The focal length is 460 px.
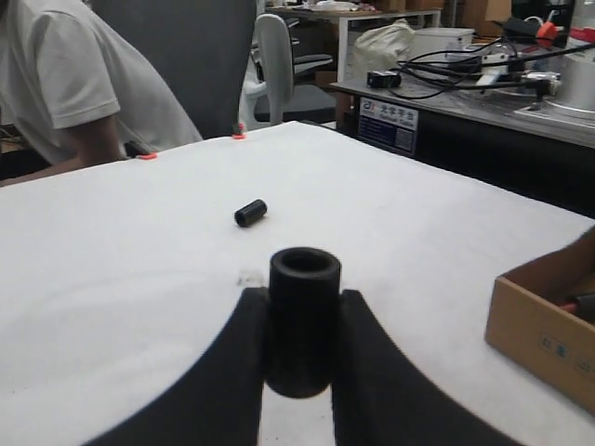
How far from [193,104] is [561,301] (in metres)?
0.91

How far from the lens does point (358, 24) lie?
3.36 m

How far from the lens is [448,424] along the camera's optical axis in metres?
0.07

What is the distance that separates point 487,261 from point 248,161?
34.3 cm

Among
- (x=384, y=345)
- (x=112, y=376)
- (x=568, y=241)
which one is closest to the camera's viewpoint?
(x=384, y=345)

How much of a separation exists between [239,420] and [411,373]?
1.29 inches

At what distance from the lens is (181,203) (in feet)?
1.62

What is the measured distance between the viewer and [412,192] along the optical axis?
51.5 cm

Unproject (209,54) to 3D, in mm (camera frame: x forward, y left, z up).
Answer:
(1044, 213, 340)

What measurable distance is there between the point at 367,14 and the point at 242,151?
293.9cm

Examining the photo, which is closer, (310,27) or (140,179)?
(140,179)

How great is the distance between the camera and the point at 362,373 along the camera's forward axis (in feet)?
0.26

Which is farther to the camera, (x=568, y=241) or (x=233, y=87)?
(x=233, y=87)

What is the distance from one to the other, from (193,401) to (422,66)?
82.2 cm

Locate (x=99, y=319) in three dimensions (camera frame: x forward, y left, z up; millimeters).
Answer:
(323, 145, -84)

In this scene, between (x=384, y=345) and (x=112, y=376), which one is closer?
(x=384, y=345)

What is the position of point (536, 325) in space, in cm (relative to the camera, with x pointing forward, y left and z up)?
(26.1, -13.5, -7.2)

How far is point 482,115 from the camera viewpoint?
59.3cm

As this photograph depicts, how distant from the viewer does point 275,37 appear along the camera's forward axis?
3.576ft

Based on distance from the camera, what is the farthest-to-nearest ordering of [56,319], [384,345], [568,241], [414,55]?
[414,55]
[568,241]
[56,319]
[384,345]

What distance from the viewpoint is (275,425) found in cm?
24.3

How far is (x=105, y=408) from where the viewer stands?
0.25 metres

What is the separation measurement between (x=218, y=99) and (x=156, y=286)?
2.627 feet
